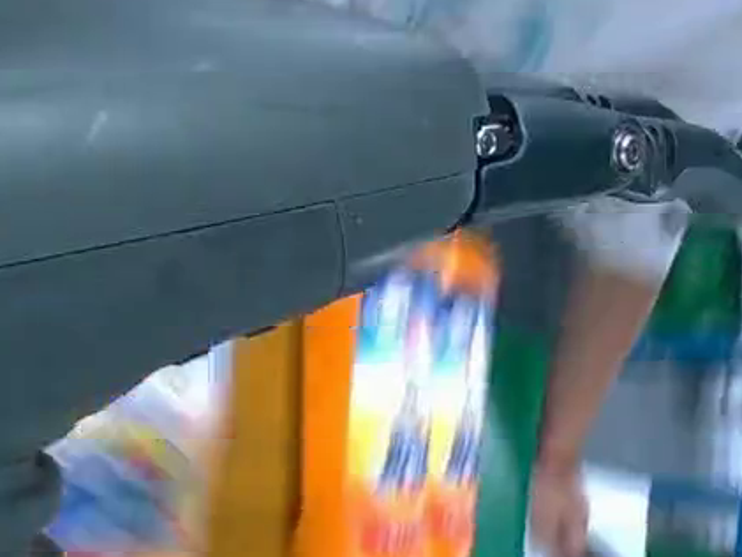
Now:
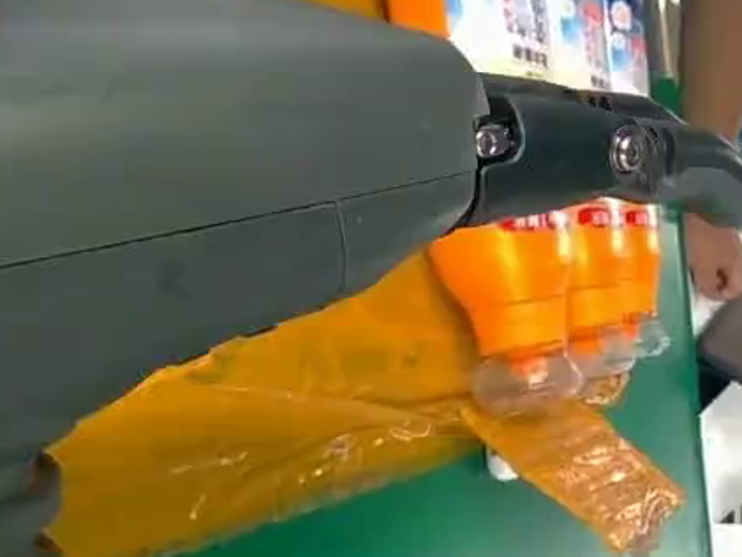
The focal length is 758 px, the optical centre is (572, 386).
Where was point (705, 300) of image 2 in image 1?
[542, 556]
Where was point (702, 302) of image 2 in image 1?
out of view
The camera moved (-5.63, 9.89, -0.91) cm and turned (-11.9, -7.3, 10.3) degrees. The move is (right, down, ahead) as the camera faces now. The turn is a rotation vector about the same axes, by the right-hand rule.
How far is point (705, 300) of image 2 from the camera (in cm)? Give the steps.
Match in image 1: (542, 556)
Lens distortion: small
With the camera's turn undone = (542, 556) rotated by (11.9, 7.3, -10.3) degrees = (655, 391)
Disparity in y = 391 - 300 = 91 px
Pixels from centre = 391 - 386 = 5 px
Depth = (focal length × move down - pixels from centre × move ahead) / disparity = (758 × 9.89 - 5 × (-0.91)) / 91 = (7496.62 - (-4.55)) / 91 = 7501.17 / 91 = 82.4 cm
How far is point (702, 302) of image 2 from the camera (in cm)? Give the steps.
Match in image 1: out of view, so can't triangulate
Depth by eye ≈ 82.3 cm
